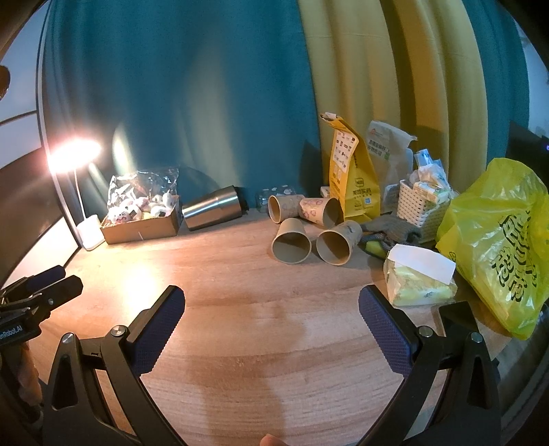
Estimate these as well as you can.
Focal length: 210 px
foreground pick, the yellow paper bag at 353,182 vs the steel tumbler at 213,208 - the yellow paper bag
the white woven basket at 422,209 camera distance - 34.1 centimeters
the steel tumbler at 213,208–the round wooden table at 240,274 distance - 21.1 centimeters
distance the spot at 179,280 to the curtain at 377,86 - 68.1 centimeters
the spot at 307,84 depth from viewpoint - 47.0 centimeters
